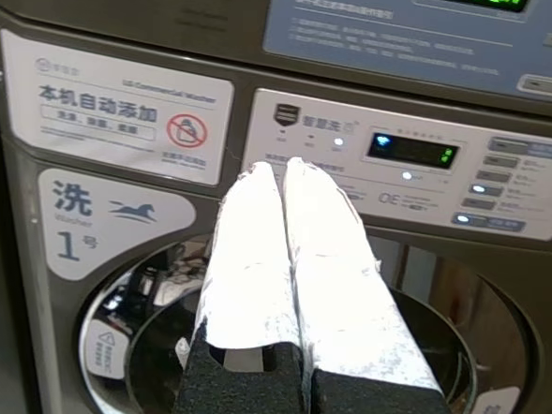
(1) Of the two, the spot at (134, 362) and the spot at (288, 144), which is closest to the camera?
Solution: The spot at (288, 144).
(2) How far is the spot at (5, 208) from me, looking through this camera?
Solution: 660 millimeters.
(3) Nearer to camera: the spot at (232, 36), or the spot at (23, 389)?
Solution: The spot at (232, 36).
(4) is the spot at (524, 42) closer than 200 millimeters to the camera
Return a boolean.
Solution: False
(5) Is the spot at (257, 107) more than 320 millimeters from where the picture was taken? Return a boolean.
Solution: True
